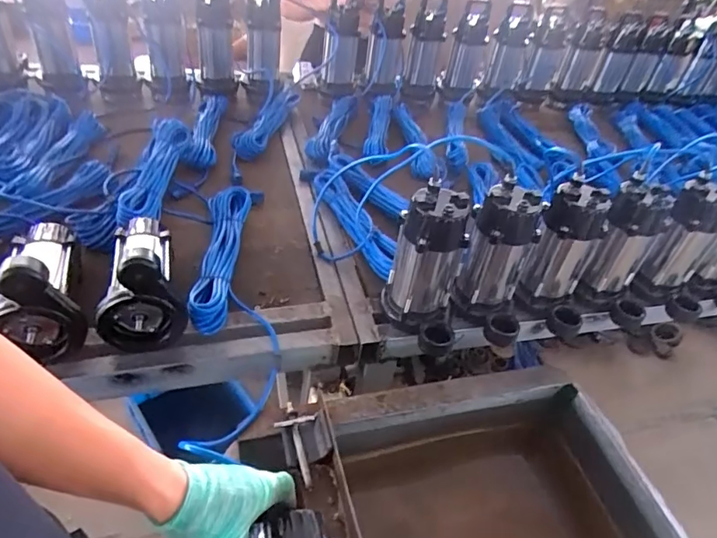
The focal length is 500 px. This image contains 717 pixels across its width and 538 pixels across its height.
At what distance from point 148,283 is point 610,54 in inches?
59.69

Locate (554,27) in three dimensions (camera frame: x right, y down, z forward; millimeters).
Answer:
(566, -697, 1435)

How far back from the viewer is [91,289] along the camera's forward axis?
845 millimetres

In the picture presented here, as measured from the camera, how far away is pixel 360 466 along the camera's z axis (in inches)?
30.95

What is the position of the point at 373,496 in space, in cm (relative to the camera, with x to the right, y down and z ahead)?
(2.5, 38.1, 83.2)

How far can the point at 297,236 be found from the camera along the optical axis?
0.979 metres

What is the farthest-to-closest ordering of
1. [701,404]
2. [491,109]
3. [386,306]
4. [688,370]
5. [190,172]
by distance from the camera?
[688,370] > [701,404] > [491,109] > [190,172] > [386,306]

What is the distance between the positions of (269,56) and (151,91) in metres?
0.319

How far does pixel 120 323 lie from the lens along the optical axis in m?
0.706

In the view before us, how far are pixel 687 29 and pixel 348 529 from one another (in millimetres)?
1751

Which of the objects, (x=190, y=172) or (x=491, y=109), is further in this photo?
(x=491, y=109)

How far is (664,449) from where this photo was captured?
1.466m

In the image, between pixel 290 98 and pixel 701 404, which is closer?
pixel 290 98

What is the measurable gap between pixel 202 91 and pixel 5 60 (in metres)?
0.443

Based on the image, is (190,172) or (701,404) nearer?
(190,172)

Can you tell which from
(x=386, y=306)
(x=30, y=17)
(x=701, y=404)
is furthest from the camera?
(x=701, y=404)

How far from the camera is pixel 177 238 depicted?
939mm

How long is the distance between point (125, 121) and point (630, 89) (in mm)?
1532

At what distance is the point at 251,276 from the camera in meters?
0.867

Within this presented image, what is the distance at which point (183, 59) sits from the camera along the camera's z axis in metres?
1.280

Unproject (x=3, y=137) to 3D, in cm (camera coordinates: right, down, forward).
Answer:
(-73.5, -27.2, 103.2)

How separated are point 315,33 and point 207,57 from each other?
623 mm

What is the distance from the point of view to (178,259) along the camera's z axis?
924 mm
